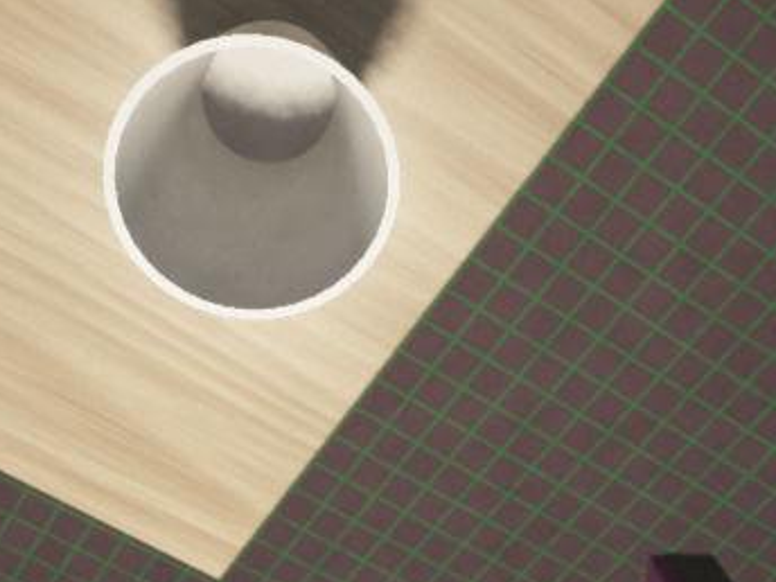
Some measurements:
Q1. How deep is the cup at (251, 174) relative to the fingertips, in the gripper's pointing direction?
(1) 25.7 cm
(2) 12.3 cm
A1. 1

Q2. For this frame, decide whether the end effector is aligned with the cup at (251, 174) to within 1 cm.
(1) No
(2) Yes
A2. 1

